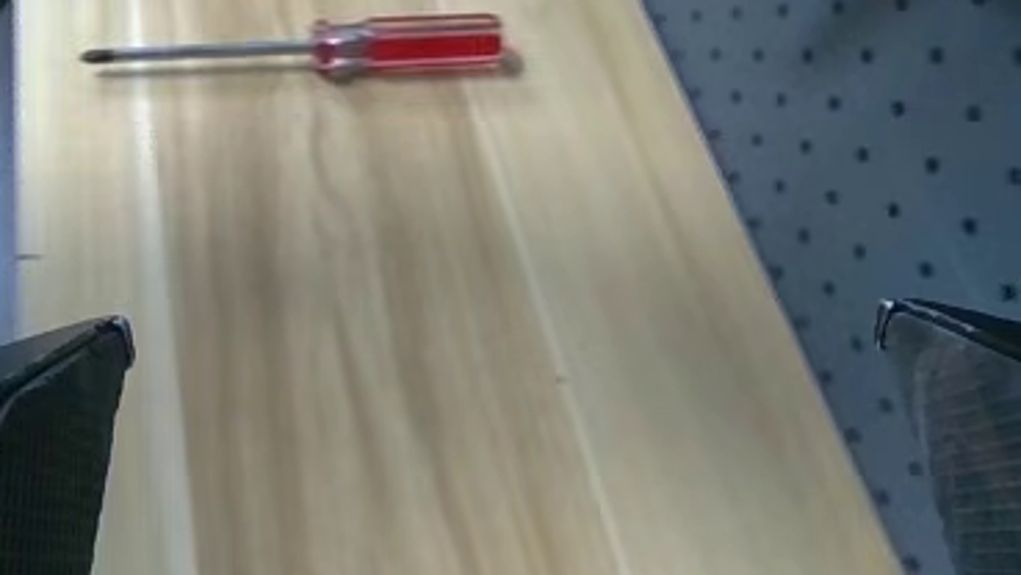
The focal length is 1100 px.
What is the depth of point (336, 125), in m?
0.454
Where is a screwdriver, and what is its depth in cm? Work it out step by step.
Pixel: (388, 45)
Endpoints: (101, 63), (501, 39)
Apparent span = sqrt((501 - 101)^2 + (63 - 39)^2) = 401 px
True span ≈ 17.1 cm
Depth = focal length * true span / apparent span = 1100 * 17.1 / 401 = 46.9 cm
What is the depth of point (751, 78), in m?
0.437
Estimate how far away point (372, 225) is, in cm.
42.6
